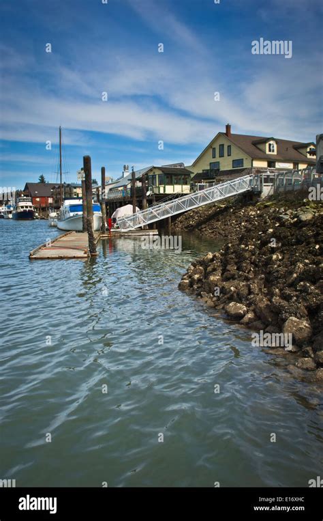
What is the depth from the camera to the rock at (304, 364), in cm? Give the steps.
Opposite edges: (295, 364), (316, 364)
True size across the view ≈ 36.6 cm
Size in the image = 316 − 295 = 21 px
Focal length ≈ 400 px
Depth = focal length × true size ÷ size in the image = 400 × 36.6 ÷ 21 = 697.1 cm
